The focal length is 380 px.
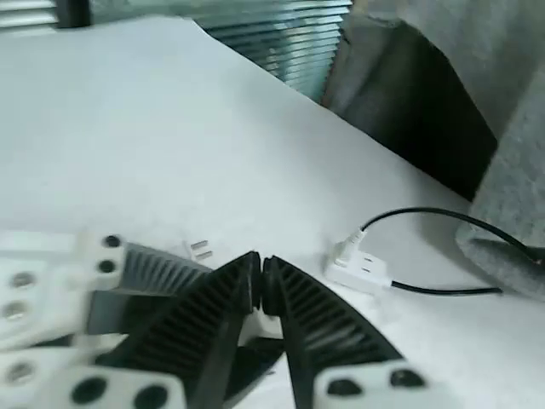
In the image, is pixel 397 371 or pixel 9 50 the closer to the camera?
pixel 397 371

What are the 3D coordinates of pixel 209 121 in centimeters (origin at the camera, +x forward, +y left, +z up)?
(47.7, 8.7, 10.4)

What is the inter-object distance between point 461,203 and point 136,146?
0.376m

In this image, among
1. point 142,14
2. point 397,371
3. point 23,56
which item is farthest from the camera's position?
point 142,14

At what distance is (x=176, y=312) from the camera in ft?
0.317

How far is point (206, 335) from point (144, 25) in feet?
2.202

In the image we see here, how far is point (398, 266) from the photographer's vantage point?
36.6 centimetres

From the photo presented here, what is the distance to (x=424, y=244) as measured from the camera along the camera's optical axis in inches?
15.57

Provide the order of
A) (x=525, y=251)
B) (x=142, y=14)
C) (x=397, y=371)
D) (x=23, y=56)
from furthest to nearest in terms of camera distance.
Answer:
(x=142, y=14) → (x=23, y=56) → (x=525, y=251) → (x=397, y=371)

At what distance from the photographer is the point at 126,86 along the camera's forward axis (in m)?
0.496

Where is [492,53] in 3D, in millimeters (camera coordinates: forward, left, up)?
(376, -207, 148)

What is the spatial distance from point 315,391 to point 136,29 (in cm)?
67.6

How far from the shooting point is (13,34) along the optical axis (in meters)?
0.532

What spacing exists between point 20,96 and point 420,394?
514 mm

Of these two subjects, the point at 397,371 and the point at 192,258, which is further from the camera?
the point at 192,258

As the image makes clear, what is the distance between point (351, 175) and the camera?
45.3cm

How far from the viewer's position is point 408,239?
1.296 feet

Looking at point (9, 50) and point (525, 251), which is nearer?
point (525, 251)

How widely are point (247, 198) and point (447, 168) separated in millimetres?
270

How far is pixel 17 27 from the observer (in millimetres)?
545

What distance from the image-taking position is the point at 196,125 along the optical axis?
0.464m

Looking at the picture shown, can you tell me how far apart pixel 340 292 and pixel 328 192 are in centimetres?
12.8

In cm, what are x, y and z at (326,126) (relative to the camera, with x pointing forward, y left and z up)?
(52.2, -6.3, 10.7)
